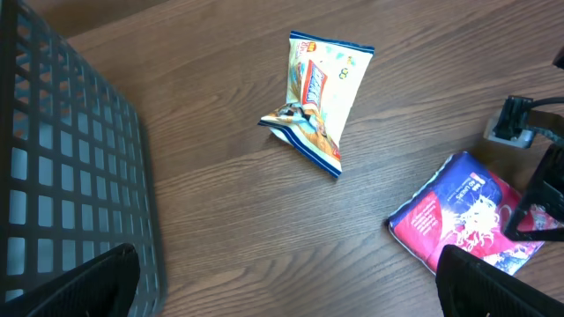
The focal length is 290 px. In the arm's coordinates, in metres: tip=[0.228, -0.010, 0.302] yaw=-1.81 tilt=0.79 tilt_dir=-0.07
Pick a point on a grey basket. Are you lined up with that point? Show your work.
Grey basket: at (77, 198)
Going straight down, the gripper lands at: (318, 255)
Gap right in the picture ≈ -0.223 m
Gap up in the picture ≈ 0.049 m
Picture right, in the arm's axes = (cos(yaw), sin(yaw)) = (cos(-1.81), sin(-1.81)) = (-0.237, -0.972)
Picture up, in the arm's axes = (-sin(yaw), cos(yaw)) = (0.972, -0.237)
Move = gap right * picture right + gap up * picture up = -0.223 * (-0.237, -0.972) + 0.049 * (0.972, -0.237) = (0.100, 0.205) m
Target = tip + move = (0.228, -0.010) + (0.100, 0.205) = (0.328, 0.195) m
Length of the move = sqrt(0.100^2 + 0.205^2) = 0.228 m
Lined up (within 0.02 m)? 0.228 >= 0.02, so no
